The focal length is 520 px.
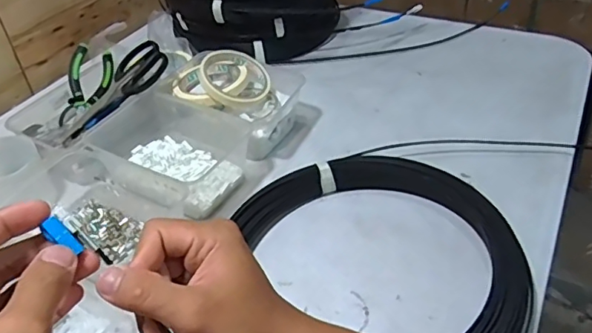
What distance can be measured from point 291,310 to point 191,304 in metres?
0.076

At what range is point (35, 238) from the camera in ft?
0.966

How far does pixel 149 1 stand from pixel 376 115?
25.84 inches

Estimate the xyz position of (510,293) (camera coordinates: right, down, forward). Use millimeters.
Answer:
(188, 112, 460)

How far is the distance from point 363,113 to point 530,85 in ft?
0.785

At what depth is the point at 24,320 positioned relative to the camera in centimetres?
23.2

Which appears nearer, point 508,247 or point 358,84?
point 508,247

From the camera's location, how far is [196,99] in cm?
65.0

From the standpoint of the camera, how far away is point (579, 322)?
1.237 m

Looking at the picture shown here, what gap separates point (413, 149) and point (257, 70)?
229 mm

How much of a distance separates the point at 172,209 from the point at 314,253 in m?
0.177

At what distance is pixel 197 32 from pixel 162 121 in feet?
0.661

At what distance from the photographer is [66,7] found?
96.3cm

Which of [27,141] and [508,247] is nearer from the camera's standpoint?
[508,247]

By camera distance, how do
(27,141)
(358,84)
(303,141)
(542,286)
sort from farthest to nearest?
(358,84) → (303,141) → (27,141) → (542,286)

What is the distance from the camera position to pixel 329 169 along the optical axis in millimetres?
584

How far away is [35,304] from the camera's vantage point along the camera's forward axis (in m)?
0.241

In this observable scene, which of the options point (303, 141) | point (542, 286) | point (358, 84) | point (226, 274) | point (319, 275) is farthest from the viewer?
point (358, 84)

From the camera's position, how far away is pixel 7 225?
0.275 m

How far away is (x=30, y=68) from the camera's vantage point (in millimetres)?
936

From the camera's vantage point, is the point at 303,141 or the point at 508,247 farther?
the point at 303,141

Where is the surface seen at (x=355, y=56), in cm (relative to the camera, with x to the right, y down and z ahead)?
(9.5, -17.6, 83.4)

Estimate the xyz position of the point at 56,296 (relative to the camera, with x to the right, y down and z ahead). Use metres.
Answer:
(-0.117, 0.064, 0.255)
